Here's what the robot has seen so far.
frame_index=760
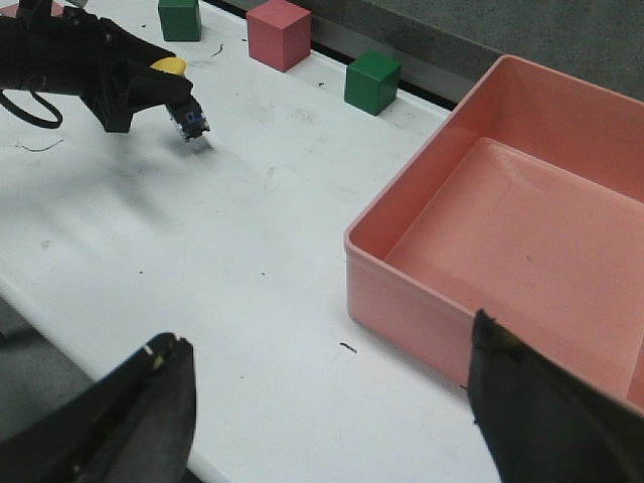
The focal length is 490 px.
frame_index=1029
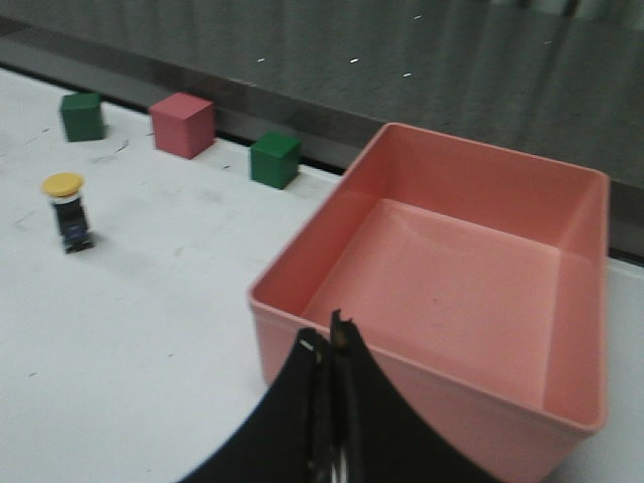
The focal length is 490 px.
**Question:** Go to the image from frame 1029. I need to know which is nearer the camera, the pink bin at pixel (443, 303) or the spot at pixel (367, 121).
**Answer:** The pink bin at pixel (443, 303)

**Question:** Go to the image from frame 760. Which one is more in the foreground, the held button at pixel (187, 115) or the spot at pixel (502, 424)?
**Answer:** The spot at pixel (502, 424)

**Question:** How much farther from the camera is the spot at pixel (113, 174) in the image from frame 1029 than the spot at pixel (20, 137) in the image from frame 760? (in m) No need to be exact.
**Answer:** 0.09 m

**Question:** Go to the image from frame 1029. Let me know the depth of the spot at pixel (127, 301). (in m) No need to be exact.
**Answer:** 0.48 m

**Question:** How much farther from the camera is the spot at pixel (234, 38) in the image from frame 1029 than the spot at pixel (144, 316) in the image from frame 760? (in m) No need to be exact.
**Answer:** 0.33 m

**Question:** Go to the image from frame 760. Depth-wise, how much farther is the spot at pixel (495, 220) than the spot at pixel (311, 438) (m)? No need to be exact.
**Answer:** 0.14 m

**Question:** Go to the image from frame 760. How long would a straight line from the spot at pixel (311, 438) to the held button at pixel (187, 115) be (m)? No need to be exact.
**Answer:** 0.32 m

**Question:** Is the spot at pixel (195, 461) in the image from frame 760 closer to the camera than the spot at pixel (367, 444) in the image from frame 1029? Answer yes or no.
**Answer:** No

